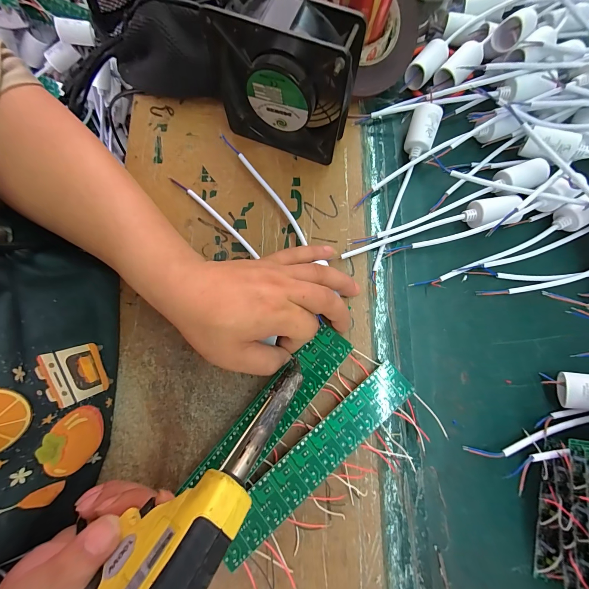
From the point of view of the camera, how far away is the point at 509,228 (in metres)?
0.303

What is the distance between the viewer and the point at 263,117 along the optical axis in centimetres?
28.3

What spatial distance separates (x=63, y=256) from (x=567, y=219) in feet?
1.579

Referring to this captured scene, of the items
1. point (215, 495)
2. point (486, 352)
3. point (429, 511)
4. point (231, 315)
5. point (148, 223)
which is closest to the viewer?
point (215, 495)

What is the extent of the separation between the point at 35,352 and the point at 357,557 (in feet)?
0.991

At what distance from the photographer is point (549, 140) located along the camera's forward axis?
11.31 inches

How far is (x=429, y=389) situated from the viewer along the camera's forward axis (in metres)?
0.269

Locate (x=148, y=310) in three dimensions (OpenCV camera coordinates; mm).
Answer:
(-145, 16, 283)

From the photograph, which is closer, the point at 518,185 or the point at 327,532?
the point at 327,532

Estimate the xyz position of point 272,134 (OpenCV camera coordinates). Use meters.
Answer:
(-0.024, -0.174, 0.310)

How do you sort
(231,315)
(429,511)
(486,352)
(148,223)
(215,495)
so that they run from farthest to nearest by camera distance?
(486,352)
(429,511)
(148,223)
(231,315)
(215,495)

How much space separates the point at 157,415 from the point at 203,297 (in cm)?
13.6

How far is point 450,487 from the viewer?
0.252m

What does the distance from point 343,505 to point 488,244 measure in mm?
288

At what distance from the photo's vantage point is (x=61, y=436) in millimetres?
209

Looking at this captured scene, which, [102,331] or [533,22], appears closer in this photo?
[102,331]

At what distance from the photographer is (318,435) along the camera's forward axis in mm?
243

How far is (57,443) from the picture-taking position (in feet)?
0.680

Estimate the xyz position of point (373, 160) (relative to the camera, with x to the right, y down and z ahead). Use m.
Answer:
(0.089, -0.149, 0.319)

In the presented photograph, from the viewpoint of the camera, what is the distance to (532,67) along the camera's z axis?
0.966 ft

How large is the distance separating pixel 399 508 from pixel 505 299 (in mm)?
221

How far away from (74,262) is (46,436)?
0.462 ft

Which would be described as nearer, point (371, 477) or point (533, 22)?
point (371, 477)
